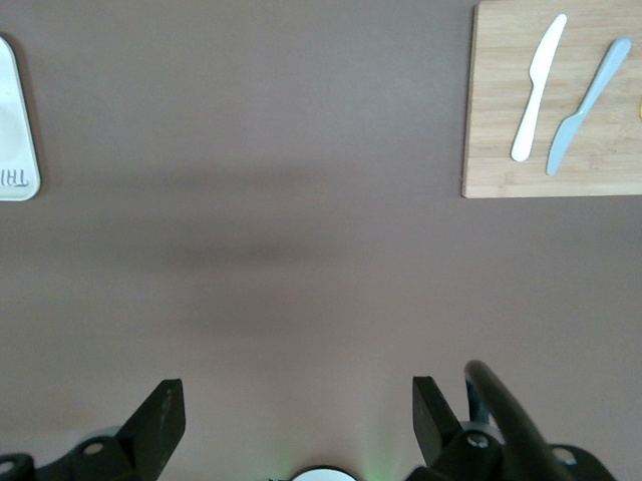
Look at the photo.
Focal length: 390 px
**Is the surface at (516, 110) in excess of 32 in from the lens? True or false?**
False

**Point to any tray, then give the depth in inches.**
(16, 130), 20.8 in

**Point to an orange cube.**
There isn't an orange cube in this view.

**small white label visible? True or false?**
False

